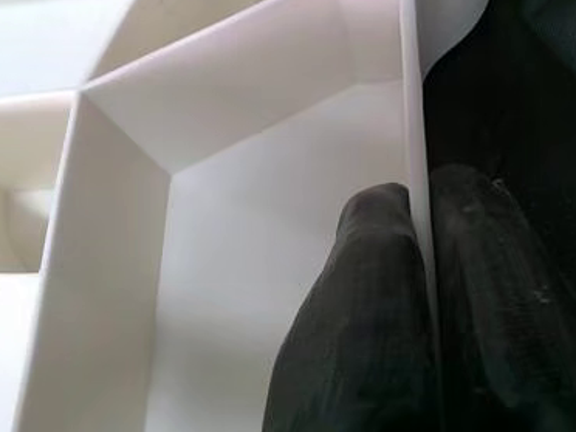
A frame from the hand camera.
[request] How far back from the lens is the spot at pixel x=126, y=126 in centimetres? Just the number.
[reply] 13.0
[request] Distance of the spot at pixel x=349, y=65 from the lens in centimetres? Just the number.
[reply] 13.1
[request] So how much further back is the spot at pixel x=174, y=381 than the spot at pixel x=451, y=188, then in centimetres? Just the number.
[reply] 4.7
